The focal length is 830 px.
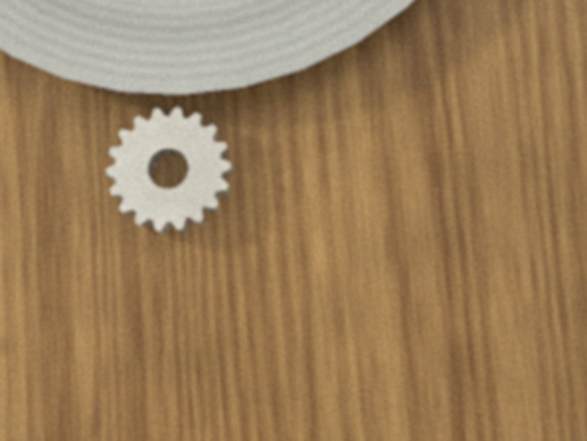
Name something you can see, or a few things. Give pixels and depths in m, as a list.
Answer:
- gear (157, 147): 0.289 m

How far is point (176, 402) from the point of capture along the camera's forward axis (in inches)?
11.20

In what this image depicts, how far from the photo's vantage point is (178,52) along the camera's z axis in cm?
29.2

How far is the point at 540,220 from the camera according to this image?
29.4 centimetres

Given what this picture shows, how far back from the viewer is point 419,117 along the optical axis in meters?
0.30

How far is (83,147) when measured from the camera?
30.0 cm

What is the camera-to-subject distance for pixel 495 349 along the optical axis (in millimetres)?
287
